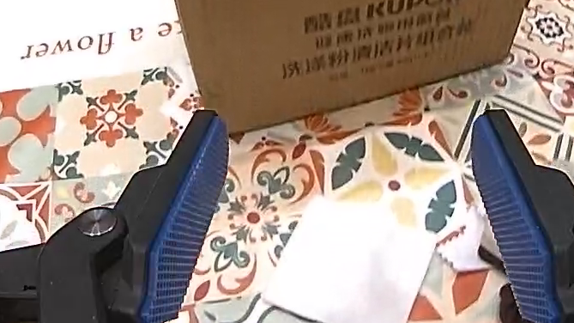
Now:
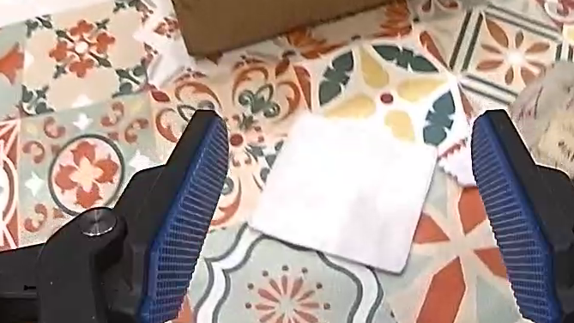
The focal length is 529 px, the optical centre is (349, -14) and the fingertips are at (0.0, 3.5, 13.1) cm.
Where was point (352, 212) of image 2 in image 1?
[356, 289]
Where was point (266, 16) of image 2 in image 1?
[286, 103]
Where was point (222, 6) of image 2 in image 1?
[245, 95]
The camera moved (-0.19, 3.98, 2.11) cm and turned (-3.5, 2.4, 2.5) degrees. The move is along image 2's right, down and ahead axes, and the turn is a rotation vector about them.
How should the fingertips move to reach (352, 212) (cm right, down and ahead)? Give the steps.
Match in image 1: (356, 289)
Lens distortion: too large to triangulate
Depth ~ 25.0 cm
Right of the camera ~ 0.2 cm
Down from the camera ~ 11.4 cm
From the fingertips = (right, down, depth) - fingertips = (0.2, 11.4, 25.0) - (0.0, 3.5, 13.1) = (0.2, 7.9, 11.9) cm
Would the fingertips close on that exact spot? no
